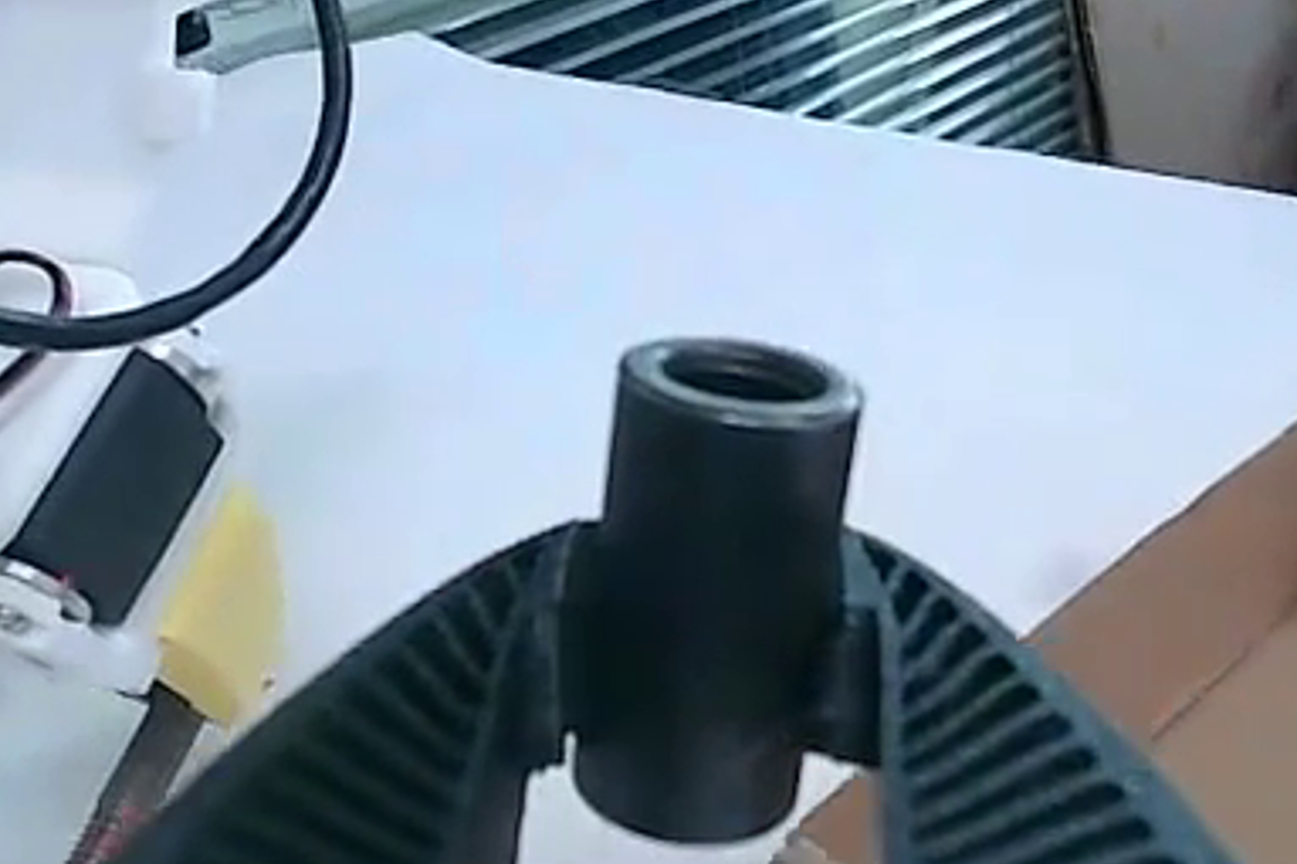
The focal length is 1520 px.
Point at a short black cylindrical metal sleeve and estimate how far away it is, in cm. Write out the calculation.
Position in the image: (726, 469)
Edges: (669, 842), (741, 338)
Size in the image = √((741 - 669)² + (842 - 338)²) = 509 px
True size ≈ 3.7 cm
Distance from the camera = focal length · true size / size in the image = 1520 · 3.7 / 509 = 11.0 cm
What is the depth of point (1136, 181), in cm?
47.4
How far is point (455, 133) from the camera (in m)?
0.599
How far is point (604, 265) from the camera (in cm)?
46.7
